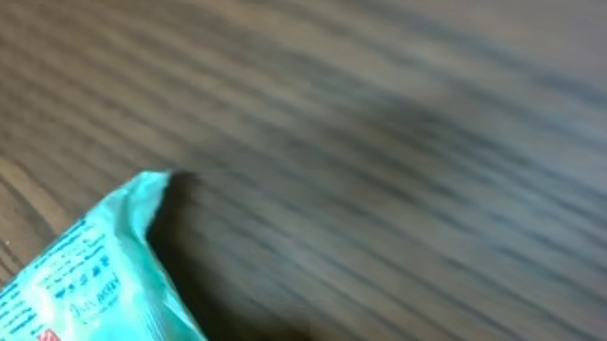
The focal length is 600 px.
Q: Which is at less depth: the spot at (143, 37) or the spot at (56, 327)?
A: The spot at (56, 327)
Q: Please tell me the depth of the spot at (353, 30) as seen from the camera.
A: 168 mm
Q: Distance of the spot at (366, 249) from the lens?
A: 163 mm
